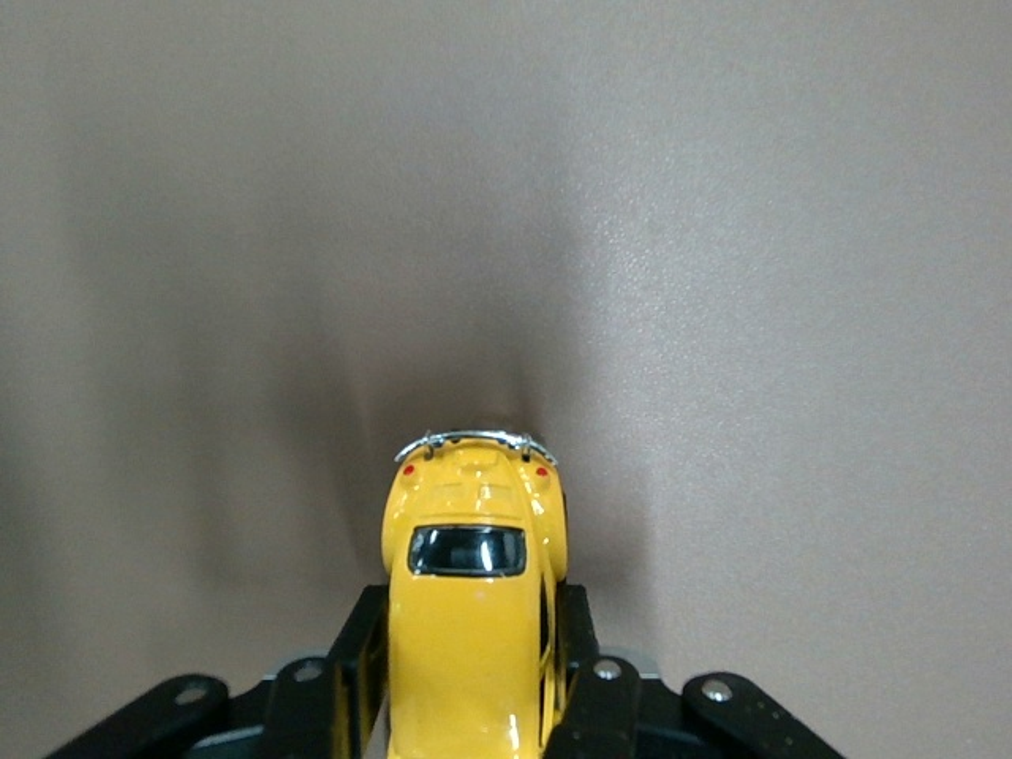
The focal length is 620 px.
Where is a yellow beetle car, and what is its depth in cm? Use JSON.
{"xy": [476, 557], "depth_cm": 13.3}
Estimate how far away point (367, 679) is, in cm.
13.2
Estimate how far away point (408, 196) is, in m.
0.154
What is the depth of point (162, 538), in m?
0.167
